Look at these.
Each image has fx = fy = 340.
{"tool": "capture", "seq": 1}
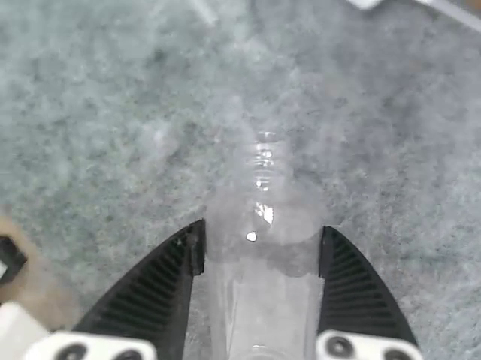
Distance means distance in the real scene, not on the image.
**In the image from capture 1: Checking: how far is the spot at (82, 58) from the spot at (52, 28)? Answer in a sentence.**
A string stretched from the spot at (82, 58) to the spot at (52, 28) would measure 14 millimeters.

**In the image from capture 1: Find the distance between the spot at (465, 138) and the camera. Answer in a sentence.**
As far as I can tell, the spot at (465, 138) is 152 millimeters from the camera.

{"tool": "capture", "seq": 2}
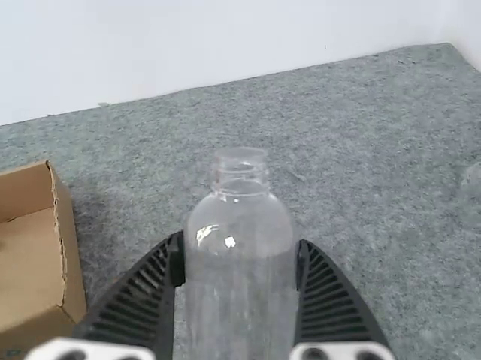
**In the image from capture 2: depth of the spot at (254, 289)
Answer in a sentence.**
In camera coordinates, the spot at (254, 289) has a depth of 129 millimeters.

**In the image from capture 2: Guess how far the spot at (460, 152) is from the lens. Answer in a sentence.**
From the lens, the spot at (460, 152) is about 378 millimeters away.

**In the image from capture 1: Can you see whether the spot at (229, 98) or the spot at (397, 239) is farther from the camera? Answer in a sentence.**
Comparing the spot at (229, 98) with the spot at (397, 239), the object at greater depth is the spot at (397, 239).

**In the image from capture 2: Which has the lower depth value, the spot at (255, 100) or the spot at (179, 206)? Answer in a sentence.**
Of the spot at (255, 100) and the spot at (179, 206), the lower depth value goes to the spot at (179, 206).

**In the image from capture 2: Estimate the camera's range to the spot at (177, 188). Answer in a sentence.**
The distance between the lens and the spot at (177, 188) is 355 millimeters.

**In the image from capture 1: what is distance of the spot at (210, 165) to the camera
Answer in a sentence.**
Relative to the camera, the spot at (210, 165) sits at a depth of 143 millimeters.

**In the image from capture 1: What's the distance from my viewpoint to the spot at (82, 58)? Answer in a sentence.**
The depth of the spot at (82, 58) is 125 millimeters.

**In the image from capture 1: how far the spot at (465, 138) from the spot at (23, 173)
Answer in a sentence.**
The 3D distance between the spot at (465, 138) and the spot at (23, 173) comes to 188 millimeters.

